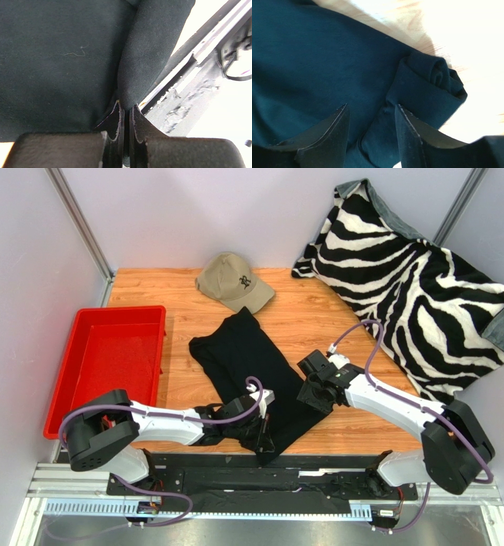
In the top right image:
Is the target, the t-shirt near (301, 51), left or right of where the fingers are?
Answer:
left
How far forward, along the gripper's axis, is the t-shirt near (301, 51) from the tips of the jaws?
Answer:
2.1 in
